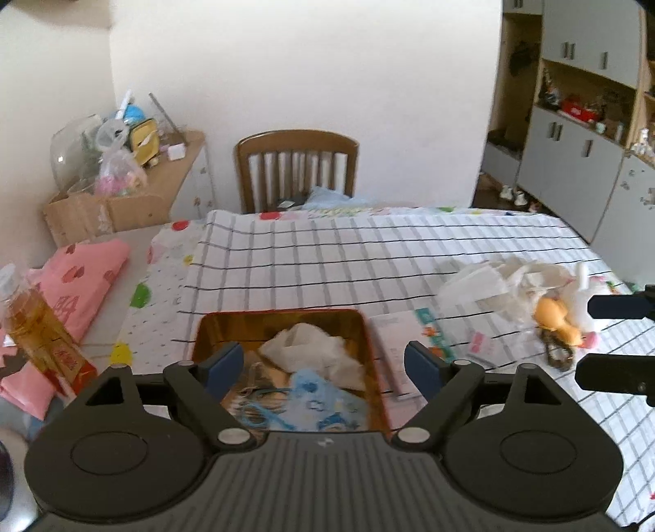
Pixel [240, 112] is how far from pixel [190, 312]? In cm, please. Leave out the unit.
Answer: 89.5
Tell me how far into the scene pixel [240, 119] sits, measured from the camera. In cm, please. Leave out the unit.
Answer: 101.1
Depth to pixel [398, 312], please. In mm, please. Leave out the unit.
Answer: 378
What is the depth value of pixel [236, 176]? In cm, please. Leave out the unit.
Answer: 114.1
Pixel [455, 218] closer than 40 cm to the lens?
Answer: No.
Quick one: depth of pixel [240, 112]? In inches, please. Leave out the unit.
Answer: 39.1
